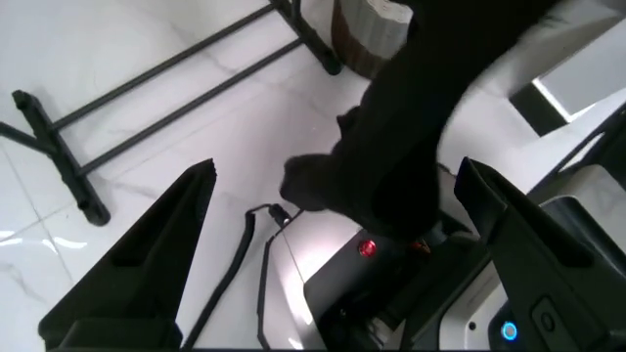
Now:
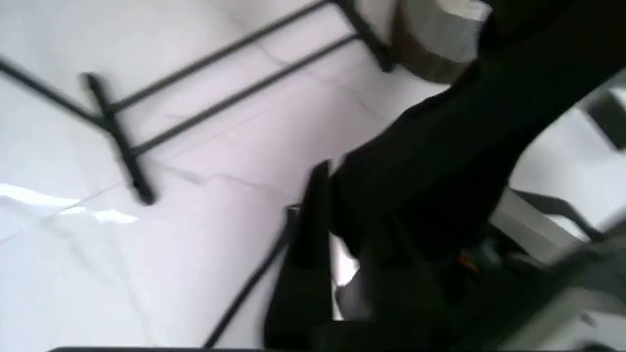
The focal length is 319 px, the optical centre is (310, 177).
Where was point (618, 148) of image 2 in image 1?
[539, 133]
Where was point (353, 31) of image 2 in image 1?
[297, 37]
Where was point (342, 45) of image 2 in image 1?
[289, 51]
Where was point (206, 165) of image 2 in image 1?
[161, 179]
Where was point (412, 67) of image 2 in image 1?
[358, 69]
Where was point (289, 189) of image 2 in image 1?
[247, 195]
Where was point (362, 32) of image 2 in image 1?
[304, 37]
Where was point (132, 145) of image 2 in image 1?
[79, 164]
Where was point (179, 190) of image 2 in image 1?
[133, 206]
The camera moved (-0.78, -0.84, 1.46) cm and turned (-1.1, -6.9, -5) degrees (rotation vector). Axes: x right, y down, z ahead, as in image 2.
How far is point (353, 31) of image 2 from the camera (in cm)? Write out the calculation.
Match in image 1: (297, 37)
Lens distortion: small
Without the rotation = (297, 37) rotated by (1.1, 6.9, 5) degrees = (348, 30)
Disparity in x = 348 − 353 = -5 px, too small to triangulate
Depth by eye ≈ 88.6 cm
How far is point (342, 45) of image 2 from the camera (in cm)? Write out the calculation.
Match in image 1: (289, 51)
Lens distortion: small
Without the rotation = (289, 51) rotated by (1.1, 6.9, 5) degrees = (339, 44)
Disparity in x = 339 − 342 = -3 px, too small to triangulate
Depth by eye ≈ 87.8 cm
